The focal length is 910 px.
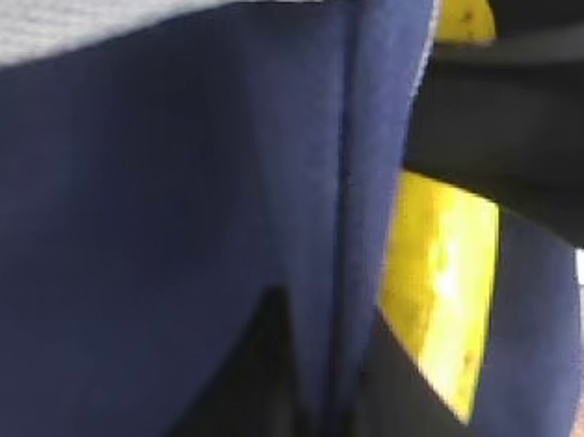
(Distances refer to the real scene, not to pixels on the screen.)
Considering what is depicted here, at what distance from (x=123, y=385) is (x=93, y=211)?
0.03m

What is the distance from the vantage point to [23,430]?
14.2cm

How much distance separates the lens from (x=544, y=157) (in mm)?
159

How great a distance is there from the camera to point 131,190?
0.14 meters

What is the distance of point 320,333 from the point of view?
0.337ft

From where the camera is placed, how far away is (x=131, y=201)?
14.0cm

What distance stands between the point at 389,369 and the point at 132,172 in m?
0.06

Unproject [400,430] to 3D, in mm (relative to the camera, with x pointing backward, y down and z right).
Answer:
(-85, 19, 10)

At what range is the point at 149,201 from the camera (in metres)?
0.14

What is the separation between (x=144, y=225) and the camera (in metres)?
0.14

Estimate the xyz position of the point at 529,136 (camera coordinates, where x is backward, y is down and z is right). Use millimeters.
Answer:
(-158, -14, 41)

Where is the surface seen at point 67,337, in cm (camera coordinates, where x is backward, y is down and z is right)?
(-14.1, 1.8, -3.4)

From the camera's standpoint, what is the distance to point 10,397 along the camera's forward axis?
0.461ft

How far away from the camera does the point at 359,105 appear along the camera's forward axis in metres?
0.10
